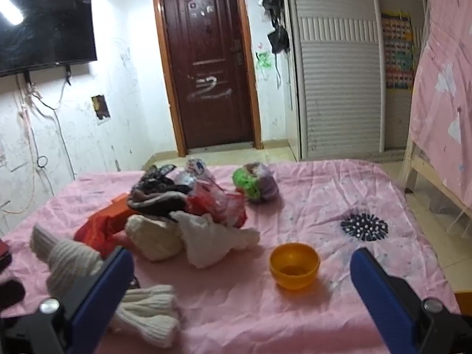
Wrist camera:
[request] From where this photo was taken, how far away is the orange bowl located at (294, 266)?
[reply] 21.1 cm
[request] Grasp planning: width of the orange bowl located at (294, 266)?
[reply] 4.1 cm
